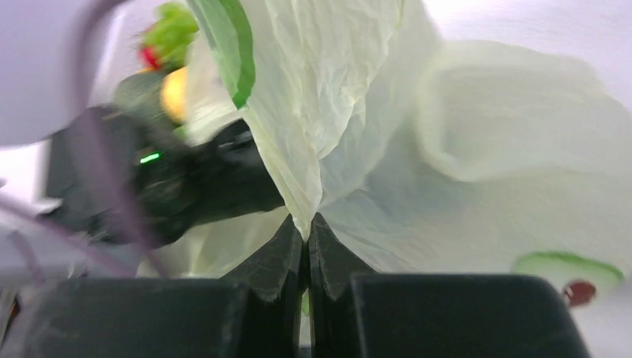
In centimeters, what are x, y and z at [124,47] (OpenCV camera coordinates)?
(-33.0, -22.7, 59.2)

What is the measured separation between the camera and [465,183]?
297 millimetres

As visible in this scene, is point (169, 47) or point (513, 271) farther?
point (169, 47)

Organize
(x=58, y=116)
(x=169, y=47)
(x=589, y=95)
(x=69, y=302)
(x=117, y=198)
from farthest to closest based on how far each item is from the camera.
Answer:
(x=58, y=116)
(x=169, y=47)
(x=589, y=95)
(x=117, y=198)
(x=69, y=302)

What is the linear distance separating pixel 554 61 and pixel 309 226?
0.27 m

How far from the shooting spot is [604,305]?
0.24 meters

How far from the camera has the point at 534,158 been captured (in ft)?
0.91

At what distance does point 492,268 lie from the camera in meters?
0.29

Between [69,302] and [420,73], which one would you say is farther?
[420,73]

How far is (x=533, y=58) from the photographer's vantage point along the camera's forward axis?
0.29 metres

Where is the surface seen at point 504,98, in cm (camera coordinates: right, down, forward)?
(15.9, -6.7, 29.3)

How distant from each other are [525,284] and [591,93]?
0.30 metres

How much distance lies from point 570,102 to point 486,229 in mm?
117

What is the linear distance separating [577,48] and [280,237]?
0.29 meters

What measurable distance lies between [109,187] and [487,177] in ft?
0.90

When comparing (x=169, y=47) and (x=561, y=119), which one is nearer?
(x=561, y=119)

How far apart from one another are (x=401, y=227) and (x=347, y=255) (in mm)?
232

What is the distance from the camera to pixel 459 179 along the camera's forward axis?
298mm

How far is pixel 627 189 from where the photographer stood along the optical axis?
0.24 m

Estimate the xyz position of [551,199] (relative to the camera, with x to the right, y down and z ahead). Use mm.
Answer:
(183, 16, 272)

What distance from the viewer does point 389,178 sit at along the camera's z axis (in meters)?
0.31

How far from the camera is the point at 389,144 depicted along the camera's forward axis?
0.31 metres

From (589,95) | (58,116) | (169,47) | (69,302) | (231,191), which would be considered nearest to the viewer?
(69,302)
